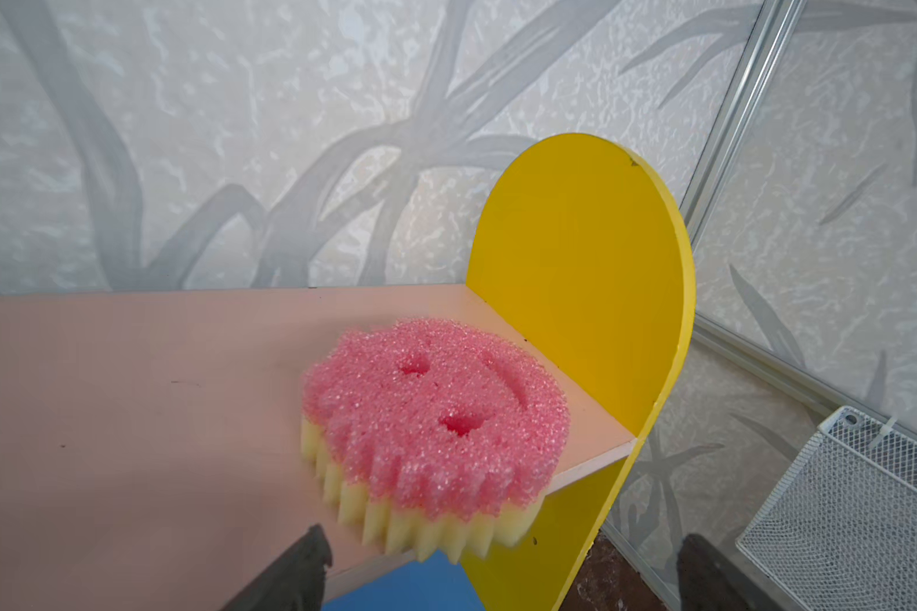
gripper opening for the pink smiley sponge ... 3.7 in
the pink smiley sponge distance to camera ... 5.5 in
